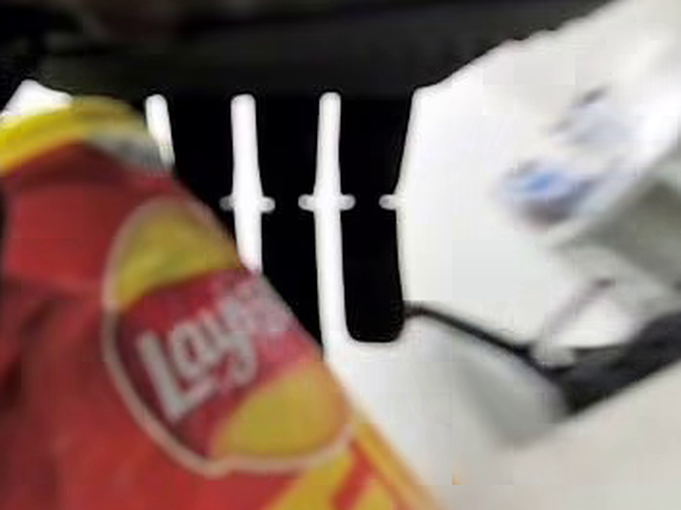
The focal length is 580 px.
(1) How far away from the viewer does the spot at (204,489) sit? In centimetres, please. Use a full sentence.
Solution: In this image, the depth of the spot at (204,489) is roughly 6.7 centimetres.
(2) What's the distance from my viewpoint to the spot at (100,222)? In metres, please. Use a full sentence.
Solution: The z-distance from the camera to the spot at (100,222) is 0.071 metres.
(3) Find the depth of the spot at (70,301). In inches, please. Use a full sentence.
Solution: The camera is separated from the spot at (70,301) by 2.6 inches.
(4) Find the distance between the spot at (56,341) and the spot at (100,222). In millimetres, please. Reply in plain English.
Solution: Straight-line distance, the spot at (56,341) to the spot at (100,222): 16 millimetres.
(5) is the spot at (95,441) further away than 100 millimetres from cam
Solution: no
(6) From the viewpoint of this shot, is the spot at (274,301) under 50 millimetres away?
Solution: no
